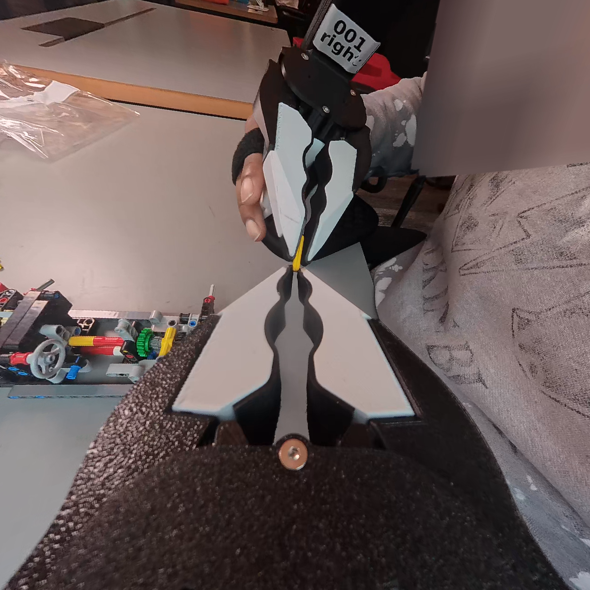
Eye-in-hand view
The scene depth at the plastic bag @ (48,121) is 38.4 centimeters.
The vector from the plastic bag @ (48,121) to the half-built lego model @ (80,344) has a length of 42.7 centimeters.
Of the half-built lego model @ (80,344) and the small yellow lego pin @ (298,255), nearest the camera position is the small yellow lego pin.
Out of the spot at (443,192) and the spot at (398,58), the one further from the camera is the spot at (443,192).
Seen from the camera, the spot at (552,538) lies at a depth of 14.5 centimeters.
In this image, the depth of the spot at (584,188) is roughly 14.2 centimeters.
The spot at (495,450) is at a depth of 15.6 centimeters.
In this image, the depth of the spot at (418,290) is roughly 22.7 centimeters.
